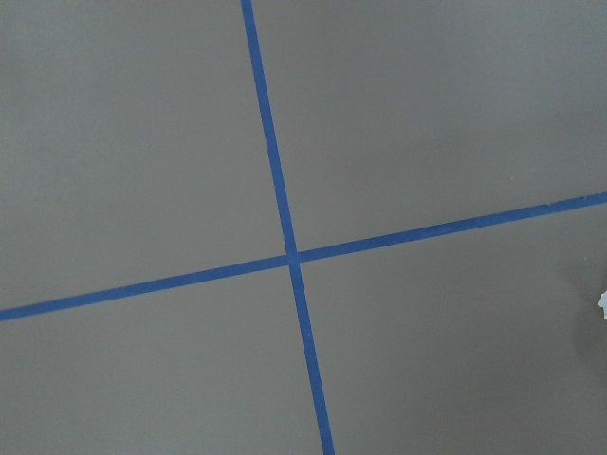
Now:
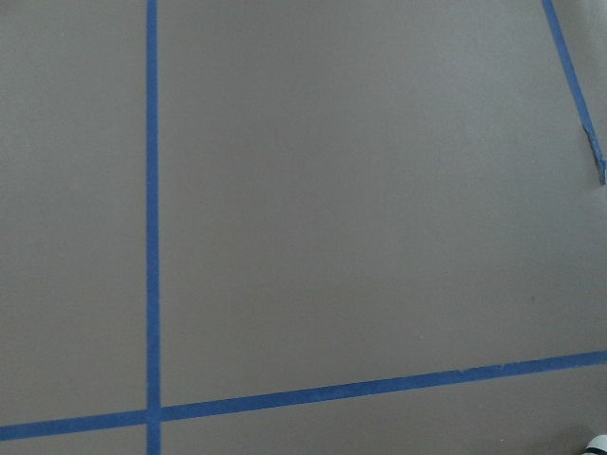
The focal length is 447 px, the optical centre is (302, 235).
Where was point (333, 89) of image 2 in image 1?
out of view
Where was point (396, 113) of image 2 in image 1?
out of view
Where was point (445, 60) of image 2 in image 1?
out of view
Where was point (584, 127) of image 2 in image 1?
out of view
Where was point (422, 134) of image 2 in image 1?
out of view
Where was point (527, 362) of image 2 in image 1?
out of view
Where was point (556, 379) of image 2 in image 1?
out of view
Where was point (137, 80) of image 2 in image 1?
out of view
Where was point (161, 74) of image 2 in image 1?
out of view
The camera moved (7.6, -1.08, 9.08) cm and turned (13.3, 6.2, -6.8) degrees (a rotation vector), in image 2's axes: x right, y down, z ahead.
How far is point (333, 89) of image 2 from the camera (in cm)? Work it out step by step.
Match in image 1: out of view, so can't triangulate
Depth ≈ 38.8 cm
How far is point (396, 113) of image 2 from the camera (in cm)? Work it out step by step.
Match in image 1: out of view, so can't triangulate
Depth ≈ 38.7 cm
